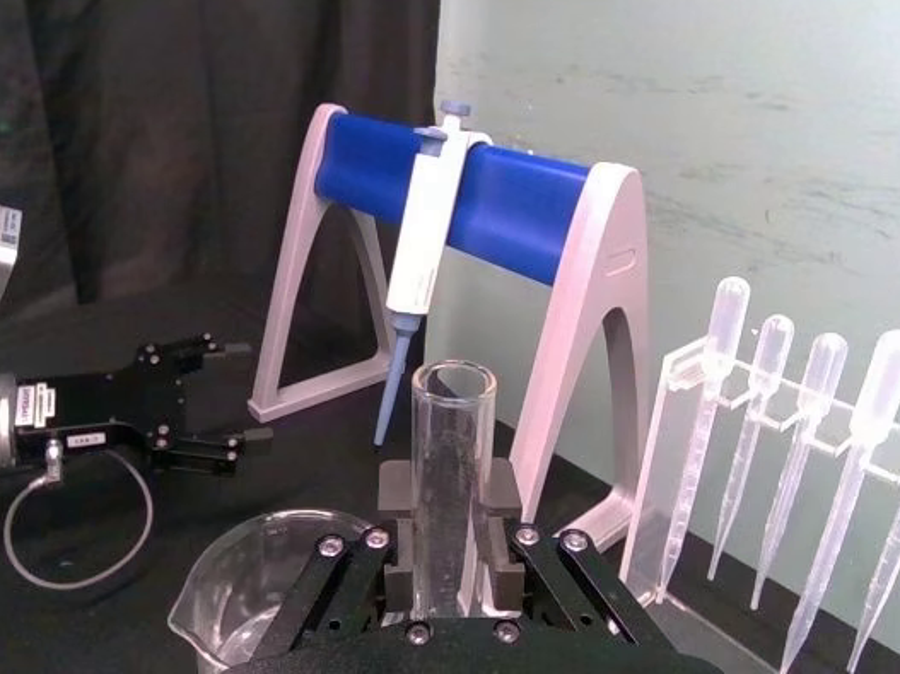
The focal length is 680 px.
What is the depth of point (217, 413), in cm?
62.2
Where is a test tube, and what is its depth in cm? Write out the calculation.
Location: (439, 435)
Edges: (412, 489), (484, 489)
Span in the image = 484 − 412 = 72 px
True span ≈ 1.5 cm
Depth = focal length × true span / span in the image = 680 × 1.5 / 72 = 14.2 cm
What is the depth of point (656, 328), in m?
0.819
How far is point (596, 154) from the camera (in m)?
0.823
